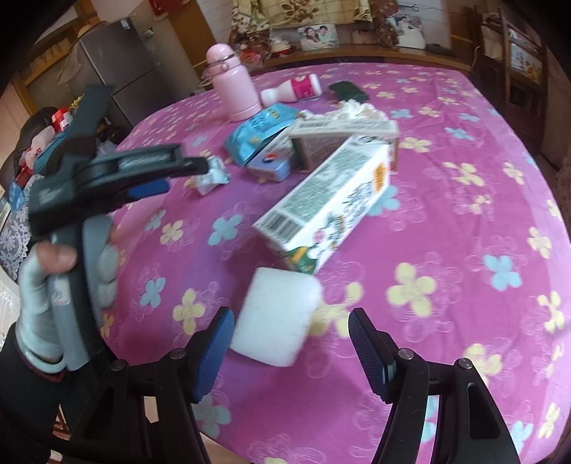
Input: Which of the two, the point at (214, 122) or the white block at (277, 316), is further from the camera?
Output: the point at (214, 122)
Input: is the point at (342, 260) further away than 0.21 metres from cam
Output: no
